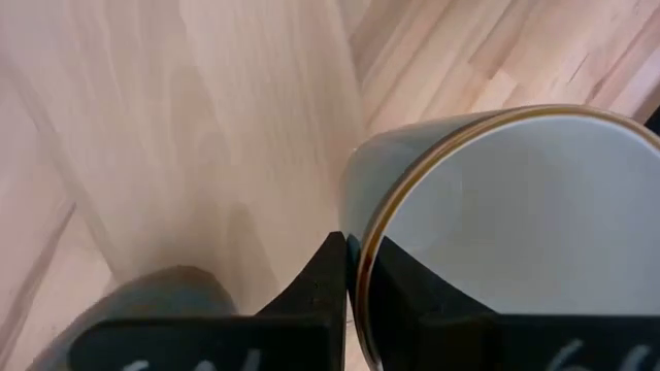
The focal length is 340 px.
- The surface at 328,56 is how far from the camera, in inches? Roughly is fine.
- 9 inches
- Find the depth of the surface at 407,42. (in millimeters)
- 262 millimeters
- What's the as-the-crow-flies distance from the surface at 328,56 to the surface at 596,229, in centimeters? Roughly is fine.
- 17 centimeters
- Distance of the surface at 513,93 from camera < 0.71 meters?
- Yes
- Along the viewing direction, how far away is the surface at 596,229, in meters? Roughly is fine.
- 0.10 meters
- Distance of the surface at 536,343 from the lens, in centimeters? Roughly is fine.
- 3 centimeters
